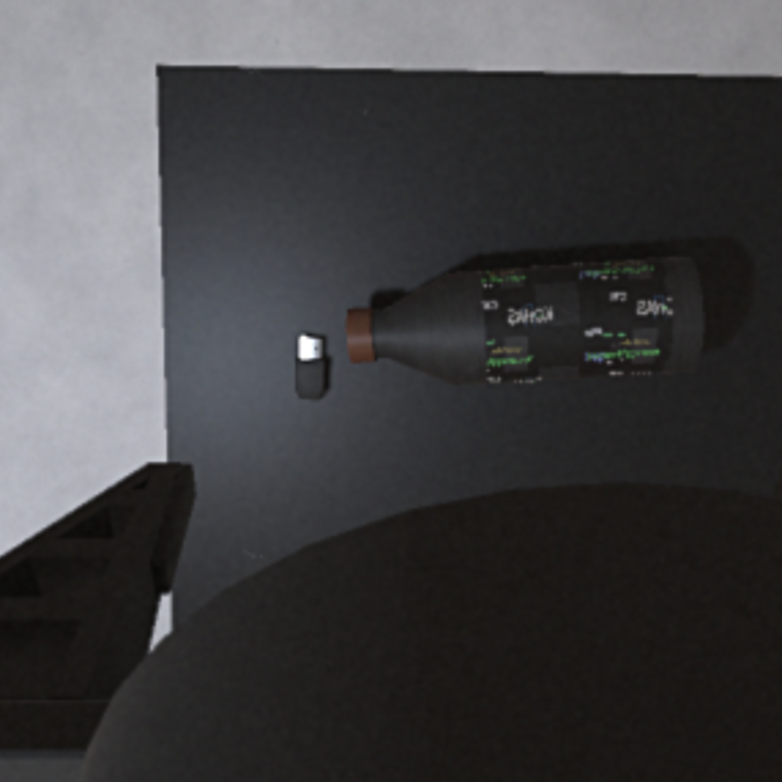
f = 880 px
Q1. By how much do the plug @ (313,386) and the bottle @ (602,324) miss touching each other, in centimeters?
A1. 2.2 centimeters

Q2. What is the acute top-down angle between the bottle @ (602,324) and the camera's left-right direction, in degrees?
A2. 4°

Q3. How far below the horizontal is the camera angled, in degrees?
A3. 77°

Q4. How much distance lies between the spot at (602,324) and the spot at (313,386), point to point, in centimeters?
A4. 17.0 centimeters

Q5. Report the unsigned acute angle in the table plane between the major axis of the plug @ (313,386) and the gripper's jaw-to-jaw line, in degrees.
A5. 88°

